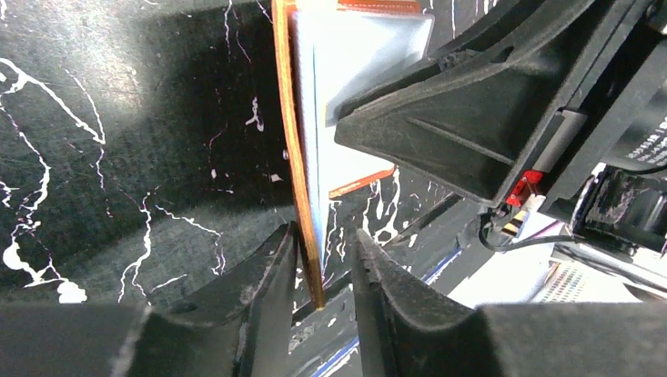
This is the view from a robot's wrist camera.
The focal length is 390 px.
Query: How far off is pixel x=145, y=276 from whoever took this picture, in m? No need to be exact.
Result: 0.16 meters
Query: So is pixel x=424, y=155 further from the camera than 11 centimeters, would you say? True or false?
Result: true
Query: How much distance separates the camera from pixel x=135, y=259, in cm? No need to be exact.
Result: 16 centimeters
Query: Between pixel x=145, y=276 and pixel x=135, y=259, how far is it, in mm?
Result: 10 millimeters
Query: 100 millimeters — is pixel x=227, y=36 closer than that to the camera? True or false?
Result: false
